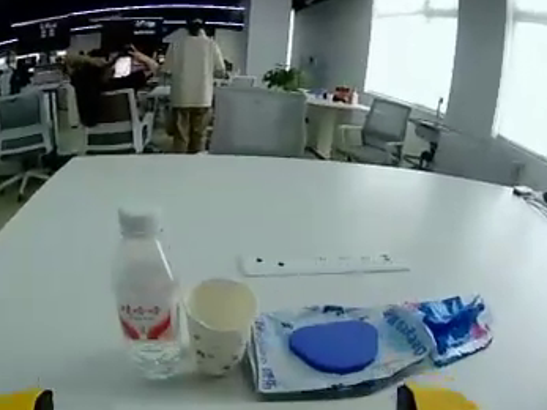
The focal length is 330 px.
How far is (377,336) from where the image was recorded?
0.358m

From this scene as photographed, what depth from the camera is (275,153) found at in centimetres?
166.7

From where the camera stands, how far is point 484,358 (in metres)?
0.348

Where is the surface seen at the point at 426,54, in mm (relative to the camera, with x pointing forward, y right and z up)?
(3158, 1736, 1696)

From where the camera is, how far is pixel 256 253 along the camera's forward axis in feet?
1.692

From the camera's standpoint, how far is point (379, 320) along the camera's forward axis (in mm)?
387

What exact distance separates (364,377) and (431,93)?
358.4cm

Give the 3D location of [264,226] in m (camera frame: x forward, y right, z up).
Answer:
(0.603, -0.017, -0.038)

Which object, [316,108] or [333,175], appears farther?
[316,108]

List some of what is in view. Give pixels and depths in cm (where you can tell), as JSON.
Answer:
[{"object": "long white power strip", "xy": [322, 265], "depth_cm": 50.8}, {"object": "small water bottle", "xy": [142, 292]}, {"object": "paper cup", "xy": [219, 325], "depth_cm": 28.2}]

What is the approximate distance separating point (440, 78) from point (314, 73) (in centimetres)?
318.9

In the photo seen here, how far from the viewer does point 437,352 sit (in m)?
0.344

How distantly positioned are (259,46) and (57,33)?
3.626m

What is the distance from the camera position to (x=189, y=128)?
2.712 meters

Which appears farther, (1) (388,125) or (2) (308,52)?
(2) (308,52)

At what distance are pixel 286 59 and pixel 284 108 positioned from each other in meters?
4.515

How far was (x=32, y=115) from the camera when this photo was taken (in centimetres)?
216.2

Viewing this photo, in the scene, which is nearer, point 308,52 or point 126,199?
point 126,199
